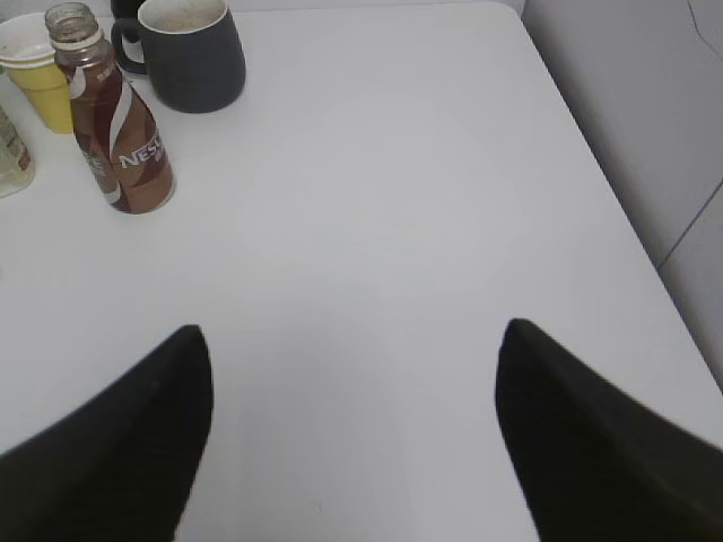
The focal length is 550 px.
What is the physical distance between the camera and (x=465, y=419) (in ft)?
1.123

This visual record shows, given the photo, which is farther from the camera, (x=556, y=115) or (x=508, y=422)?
(x=556, y=115)

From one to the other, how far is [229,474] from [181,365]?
25.1cm

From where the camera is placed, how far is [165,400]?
0.094 metres

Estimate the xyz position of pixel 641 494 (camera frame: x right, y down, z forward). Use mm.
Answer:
(33, 29, 66)

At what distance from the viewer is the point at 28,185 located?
458mm

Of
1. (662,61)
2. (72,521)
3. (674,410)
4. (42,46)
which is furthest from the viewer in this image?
(42,46)

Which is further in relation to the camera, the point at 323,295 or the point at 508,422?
the point at 323,295

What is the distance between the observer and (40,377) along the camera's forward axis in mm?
357

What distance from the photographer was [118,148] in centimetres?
38.9

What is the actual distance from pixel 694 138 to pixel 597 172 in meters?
0.085

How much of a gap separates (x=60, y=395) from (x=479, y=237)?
12.08 inches

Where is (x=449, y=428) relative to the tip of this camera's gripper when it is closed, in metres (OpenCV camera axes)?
(0.053, 0.083, 0.218)

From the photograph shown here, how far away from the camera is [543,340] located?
0.107 metres

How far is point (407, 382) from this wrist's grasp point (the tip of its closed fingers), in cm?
24.4

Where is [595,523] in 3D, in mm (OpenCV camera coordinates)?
(32, 38, 78)

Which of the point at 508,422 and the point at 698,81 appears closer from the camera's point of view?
the point at 508,422

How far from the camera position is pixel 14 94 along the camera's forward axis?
0.531m

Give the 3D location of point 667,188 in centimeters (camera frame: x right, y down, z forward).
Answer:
(23.3, -4.8, 43.0)

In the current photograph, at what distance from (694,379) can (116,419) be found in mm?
377

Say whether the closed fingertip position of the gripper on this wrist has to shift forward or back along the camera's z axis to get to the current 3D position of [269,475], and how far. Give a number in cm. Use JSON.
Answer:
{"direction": "forward", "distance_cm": 20.1}

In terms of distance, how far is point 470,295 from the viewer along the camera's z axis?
0.396 m

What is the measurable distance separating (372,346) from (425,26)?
390 millimetres

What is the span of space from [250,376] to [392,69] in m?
0.345

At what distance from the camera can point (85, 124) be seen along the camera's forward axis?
37.3 cm

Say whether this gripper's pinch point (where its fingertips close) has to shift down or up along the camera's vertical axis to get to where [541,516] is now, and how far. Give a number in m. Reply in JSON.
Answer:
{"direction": "down", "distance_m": 0.022}

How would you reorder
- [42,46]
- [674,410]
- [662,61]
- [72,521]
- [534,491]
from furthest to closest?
[42,46] > [662,61] > [674,410] > [534,491] > [72,521]
